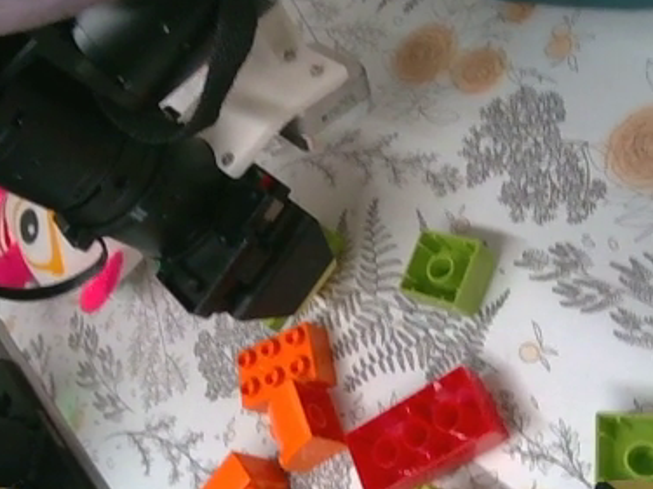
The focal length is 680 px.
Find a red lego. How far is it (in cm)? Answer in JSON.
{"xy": [434, 432], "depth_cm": 28.3}
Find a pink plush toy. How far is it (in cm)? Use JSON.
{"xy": [25, 251], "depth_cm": 43.7}
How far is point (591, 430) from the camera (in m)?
0.267
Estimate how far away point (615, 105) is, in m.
0.310
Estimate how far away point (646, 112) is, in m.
0.299
